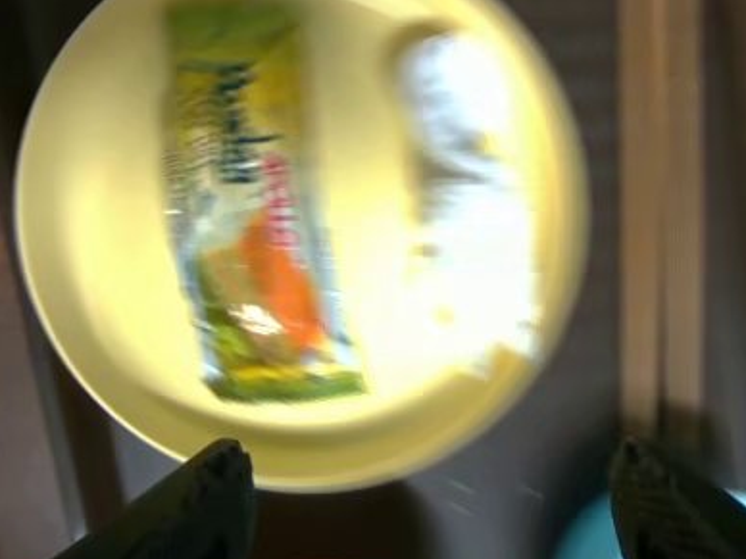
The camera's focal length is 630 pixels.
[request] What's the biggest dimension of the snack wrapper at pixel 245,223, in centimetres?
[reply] My estimate is 12.9 centimetres.
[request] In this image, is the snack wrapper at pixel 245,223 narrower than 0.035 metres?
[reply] no
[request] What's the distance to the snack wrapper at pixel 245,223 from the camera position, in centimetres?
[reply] The depth is 20.2 centimetres.
